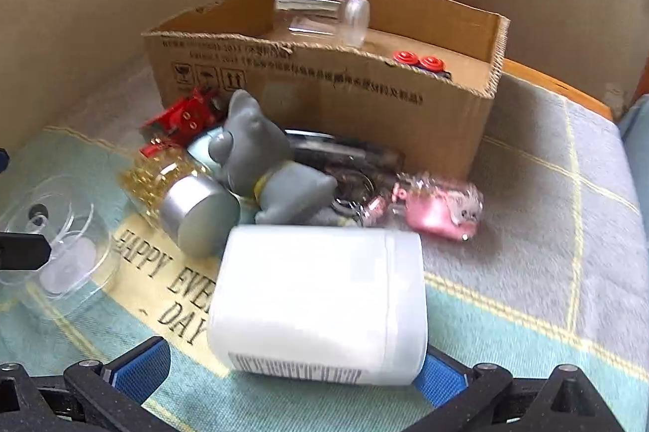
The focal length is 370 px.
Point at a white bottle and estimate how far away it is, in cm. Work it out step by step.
Location: (307, 302)
Edges: (212, 301), (426, 307)
Size in the image = sqrt((426 - 212)**2 + (307 - 301)**2) = 214 px
Real size ~ 8.3 cm
Distance = focal length * real size / size in the image = 370 * 8.3 / 214 = 14.4 cm
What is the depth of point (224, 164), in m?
0.183
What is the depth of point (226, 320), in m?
0.138
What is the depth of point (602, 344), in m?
0.151
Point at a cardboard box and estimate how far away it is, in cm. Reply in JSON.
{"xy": [342, 92], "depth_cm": 19.9}
